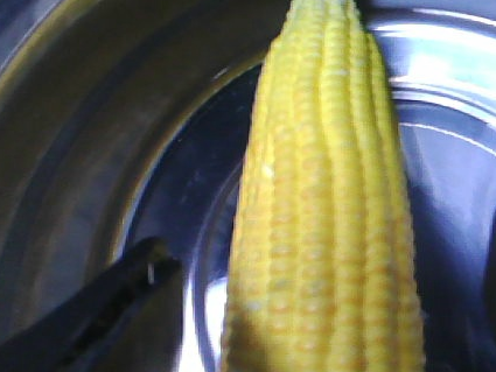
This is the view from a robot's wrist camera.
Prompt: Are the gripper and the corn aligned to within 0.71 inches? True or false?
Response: false

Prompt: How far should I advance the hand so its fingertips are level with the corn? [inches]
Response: about 1.1 inches

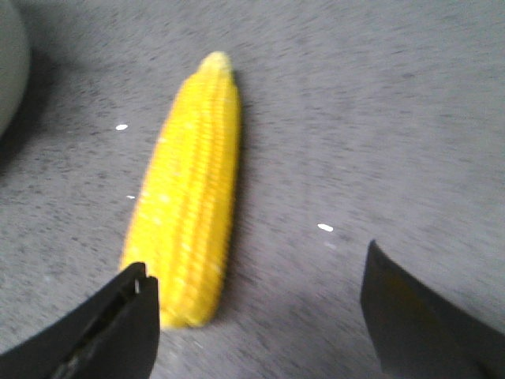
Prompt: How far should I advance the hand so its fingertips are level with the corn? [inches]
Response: about 3.2 inches

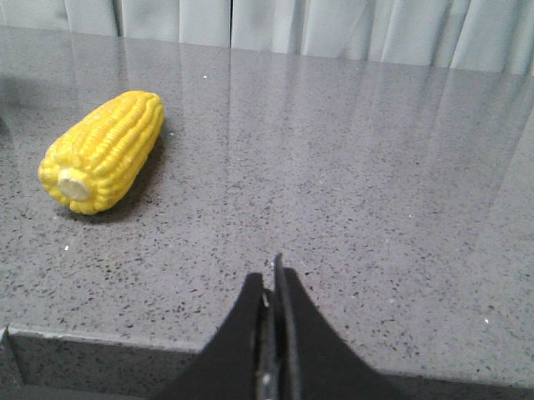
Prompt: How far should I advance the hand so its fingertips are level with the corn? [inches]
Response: about 5.0 inches

